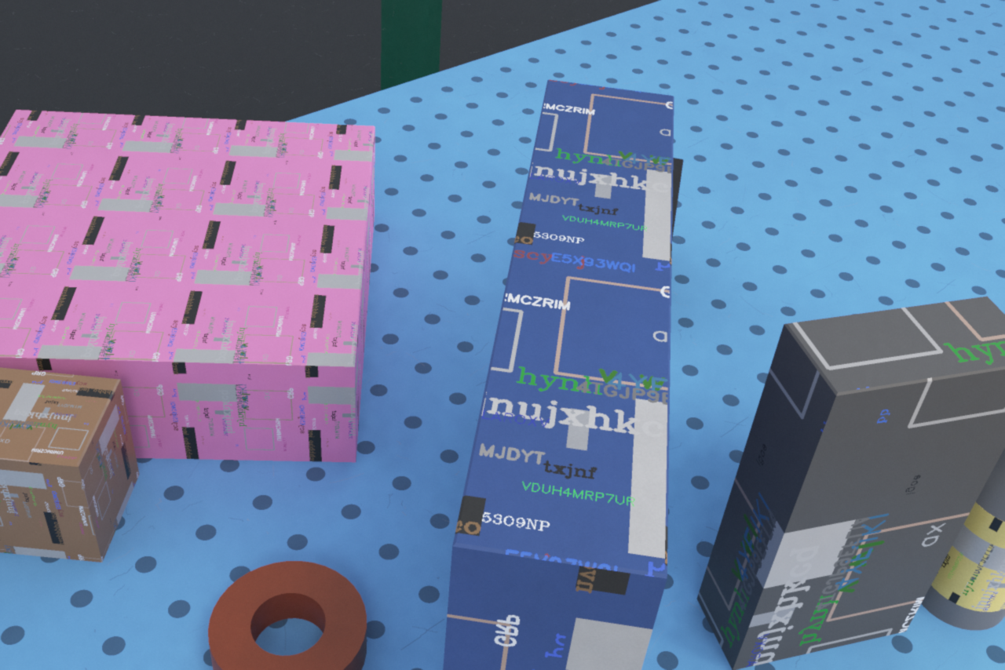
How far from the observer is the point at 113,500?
1.717 feet

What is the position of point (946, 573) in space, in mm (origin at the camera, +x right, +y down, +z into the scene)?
(207, 111, 515)

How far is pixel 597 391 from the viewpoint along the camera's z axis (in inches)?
13.34

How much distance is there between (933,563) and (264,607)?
29.5 centimetres

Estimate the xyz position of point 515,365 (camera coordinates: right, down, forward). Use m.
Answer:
(0.004, 0.009, 0.345)

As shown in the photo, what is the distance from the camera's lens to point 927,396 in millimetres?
403

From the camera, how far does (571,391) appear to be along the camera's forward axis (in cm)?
33.8

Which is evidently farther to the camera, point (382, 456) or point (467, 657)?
point (382, 456)

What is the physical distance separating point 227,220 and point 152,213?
4.1cm

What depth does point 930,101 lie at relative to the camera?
3.089 ft

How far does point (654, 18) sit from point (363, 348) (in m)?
0.539

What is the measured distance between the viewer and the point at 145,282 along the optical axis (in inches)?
22.37

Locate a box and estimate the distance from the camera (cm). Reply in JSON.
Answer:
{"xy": [856, 477], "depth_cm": 42.5}

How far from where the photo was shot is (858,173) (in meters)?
0.841

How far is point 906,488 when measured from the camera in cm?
44.0

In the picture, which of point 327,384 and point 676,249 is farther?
point 676,249

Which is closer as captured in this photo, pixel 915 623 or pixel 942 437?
pixel 942 437

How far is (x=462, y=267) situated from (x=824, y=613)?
12.83 inches
